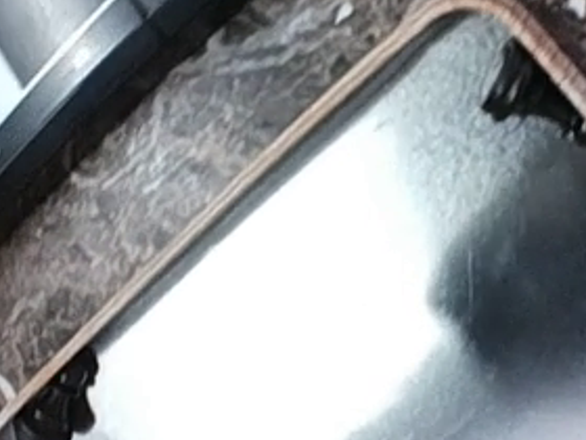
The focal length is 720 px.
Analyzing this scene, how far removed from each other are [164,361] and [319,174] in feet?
0.190

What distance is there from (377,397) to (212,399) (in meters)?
0.038

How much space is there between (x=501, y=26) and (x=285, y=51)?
0.043 metres

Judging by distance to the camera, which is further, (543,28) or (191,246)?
(191,246)

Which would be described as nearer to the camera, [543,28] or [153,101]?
[543,28]

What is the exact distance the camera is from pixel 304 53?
139mm

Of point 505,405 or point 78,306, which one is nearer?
point 505,405

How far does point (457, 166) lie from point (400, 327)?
3.5cm

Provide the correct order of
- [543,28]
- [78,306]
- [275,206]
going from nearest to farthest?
[543,28], [275,206], [78,306]

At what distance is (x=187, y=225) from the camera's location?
0.154m

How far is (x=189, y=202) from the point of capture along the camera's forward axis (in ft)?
0.502

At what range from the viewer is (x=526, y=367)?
0.137m

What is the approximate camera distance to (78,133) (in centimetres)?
14.4

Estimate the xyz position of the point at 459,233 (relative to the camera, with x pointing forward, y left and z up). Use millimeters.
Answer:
(136, -32, -3)

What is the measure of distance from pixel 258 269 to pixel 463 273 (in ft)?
0.139

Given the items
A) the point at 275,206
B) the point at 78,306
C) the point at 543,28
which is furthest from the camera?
the point at 78,306

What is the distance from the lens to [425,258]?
139mm

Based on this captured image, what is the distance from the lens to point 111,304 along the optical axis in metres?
0.153

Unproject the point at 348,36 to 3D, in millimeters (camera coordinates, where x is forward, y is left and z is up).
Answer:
(136, -10, 35)

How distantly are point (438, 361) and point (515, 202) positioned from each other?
36 mm

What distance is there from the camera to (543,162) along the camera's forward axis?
5.04 inches

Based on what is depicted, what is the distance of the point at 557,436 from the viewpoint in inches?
5.42

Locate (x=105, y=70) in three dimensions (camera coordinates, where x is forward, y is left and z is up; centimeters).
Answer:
(13.6, 3.7, 2.9)
